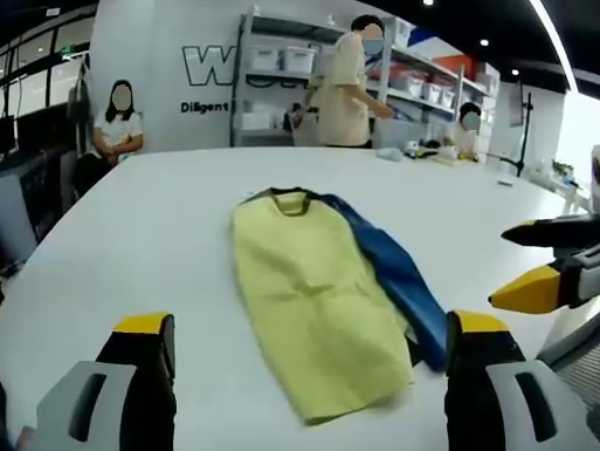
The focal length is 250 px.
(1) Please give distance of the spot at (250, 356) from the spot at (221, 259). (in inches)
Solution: about 6.5in
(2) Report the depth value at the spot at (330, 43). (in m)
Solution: about 2.391m
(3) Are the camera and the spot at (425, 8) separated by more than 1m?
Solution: yes
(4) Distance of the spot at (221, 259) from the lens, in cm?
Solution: about 34.2cm
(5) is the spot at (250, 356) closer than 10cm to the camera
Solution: no
